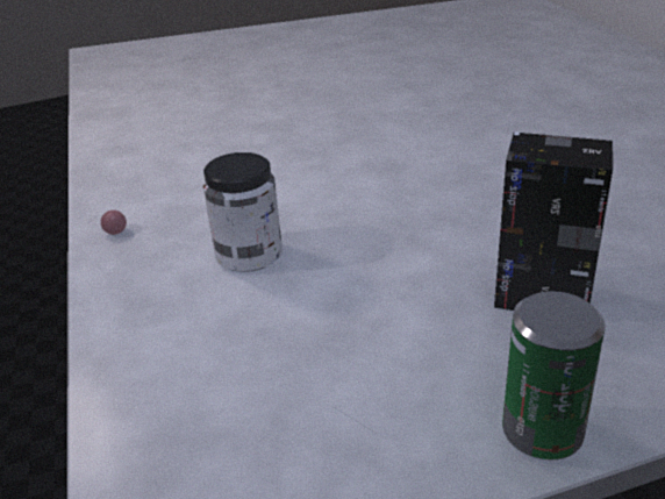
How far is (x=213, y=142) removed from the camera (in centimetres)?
109.7

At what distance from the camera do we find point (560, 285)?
686 mm

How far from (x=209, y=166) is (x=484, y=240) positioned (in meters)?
0.322

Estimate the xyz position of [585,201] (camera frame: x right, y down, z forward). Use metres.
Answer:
(0.225, -0.042, 0.631)

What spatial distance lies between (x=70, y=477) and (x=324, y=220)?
42.2 cm

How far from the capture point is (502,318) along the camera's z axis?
2.337ft

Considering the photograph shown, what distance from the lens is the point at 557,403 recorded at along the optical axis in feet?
1.721

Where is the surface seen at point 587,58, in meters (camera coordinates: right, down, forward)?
(0.481, -0.360, 1.329)

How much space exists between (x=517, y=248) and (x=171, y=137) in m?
0.635

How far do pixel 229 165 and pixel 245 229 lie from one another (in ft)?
0.230

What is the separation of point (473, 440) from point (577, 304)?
0.144m

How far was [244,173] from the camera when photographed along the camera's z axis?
0.752 metres

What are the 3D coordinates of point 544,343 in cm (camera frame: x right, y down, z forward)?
(14.9, 6.6, 50.1)

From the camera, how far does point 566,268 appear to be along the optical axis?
67.4 cm

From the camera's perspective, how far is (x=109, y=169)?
3.407 ft

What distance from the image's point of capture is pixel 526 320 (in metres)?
0.519

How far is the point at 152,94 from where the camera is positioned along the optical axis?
1.277m
